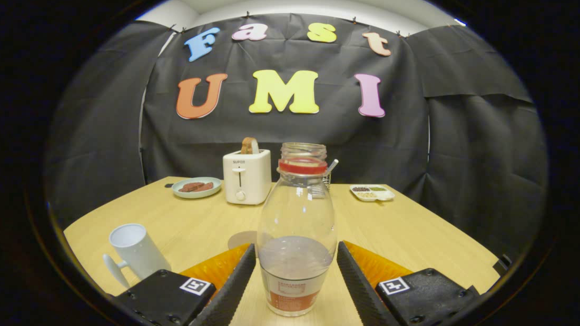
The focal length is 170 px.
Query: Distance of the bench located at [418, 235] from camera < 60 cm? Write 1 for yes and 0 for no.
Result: 1
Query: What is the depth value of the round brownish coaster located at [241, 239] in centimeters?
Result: 31.6
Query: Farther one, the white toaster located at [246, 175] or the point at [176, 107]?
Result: point at [176, 107]
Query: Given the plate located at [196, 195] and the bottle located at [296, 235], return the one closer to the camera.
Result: bottle
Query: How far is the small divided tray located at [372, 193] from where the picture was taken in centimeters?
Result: 53.7
